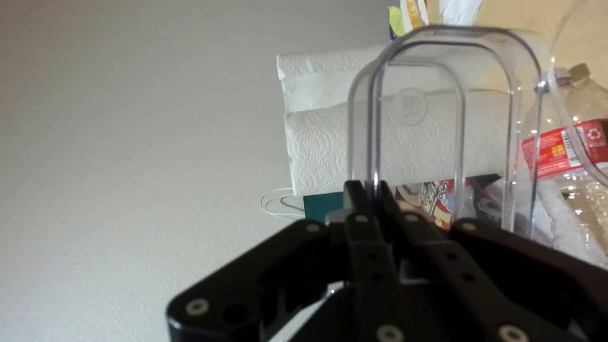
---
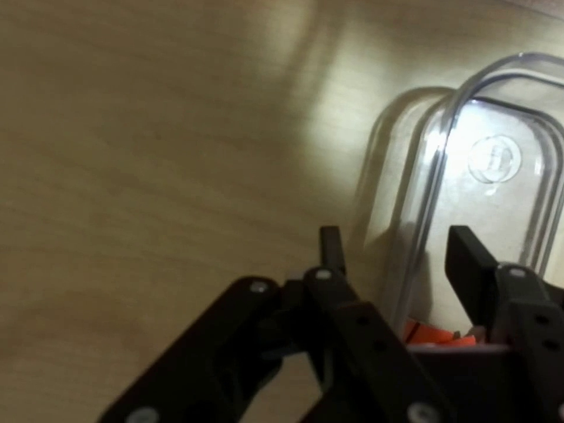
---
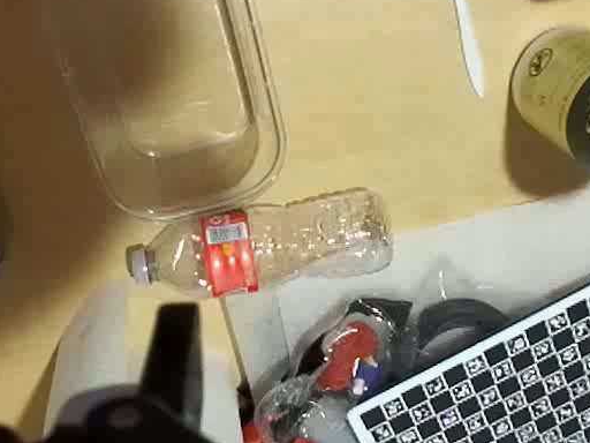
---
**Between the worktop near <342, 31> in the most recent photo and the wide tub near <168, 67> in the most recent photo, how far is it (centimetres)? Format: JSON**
{"estimate_cm": 13.2}

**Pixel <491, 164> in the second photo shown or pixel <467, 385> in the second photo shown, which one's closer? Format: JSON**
{"estimate": "pixel <467, 385> in the second photo shown"}

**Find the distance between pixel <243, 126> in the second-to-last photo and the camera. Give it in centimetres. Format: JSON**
{"estimate_cm": 18.9}

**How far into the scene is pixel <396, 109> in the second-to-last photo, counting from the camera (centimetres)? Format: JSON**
{"estimate_cm": 18.7}

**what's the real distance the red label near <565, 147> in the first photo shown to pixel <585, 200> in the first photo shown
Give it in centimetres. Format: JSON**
{"estimate_cm": 4.9}

